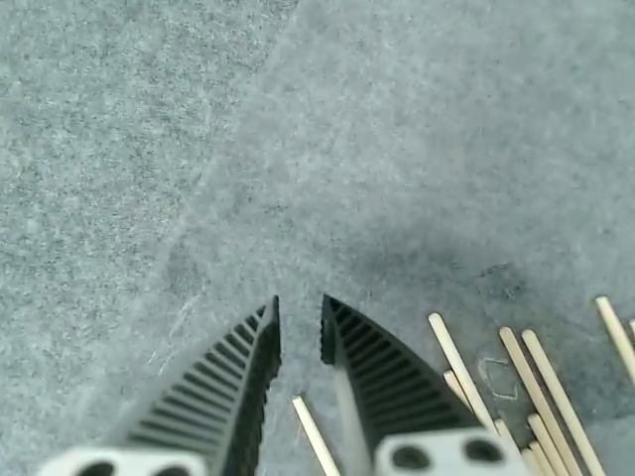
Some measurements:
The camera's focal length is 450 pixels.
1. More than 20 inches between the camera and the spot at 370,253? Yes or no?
no
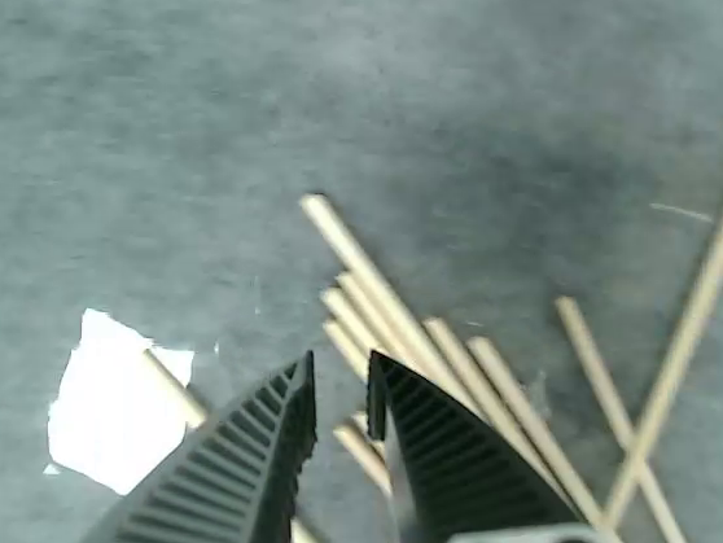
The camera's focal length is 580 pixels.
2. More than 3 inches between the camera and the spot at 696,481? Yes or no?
yes
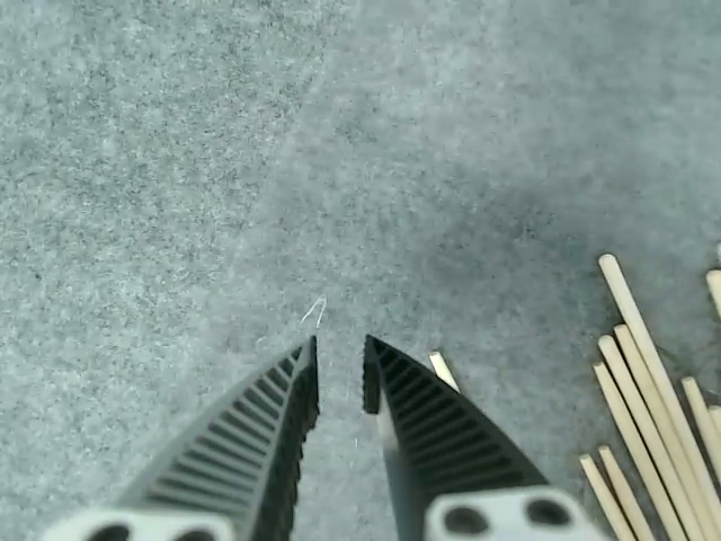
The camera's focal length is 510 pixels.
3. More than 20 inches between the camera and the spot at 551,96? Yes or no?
no
